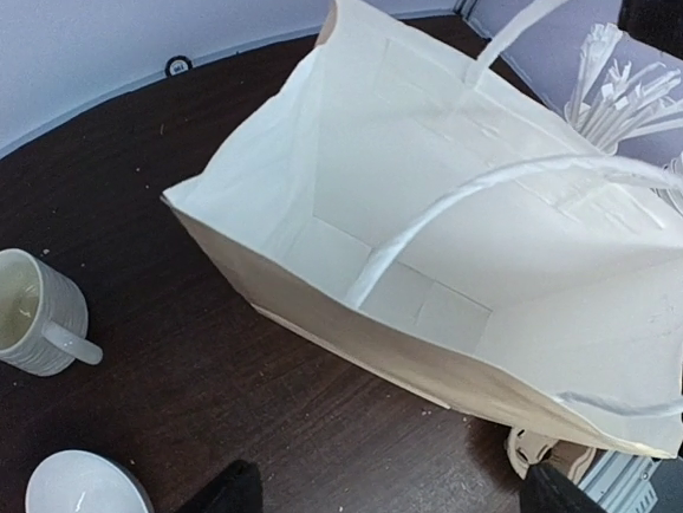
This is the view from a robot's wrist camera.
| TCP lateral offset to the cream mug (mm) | left 274 |
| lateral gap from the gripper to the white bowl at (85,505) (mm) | left 268 |
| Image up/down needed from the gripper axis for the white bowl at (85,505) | down |
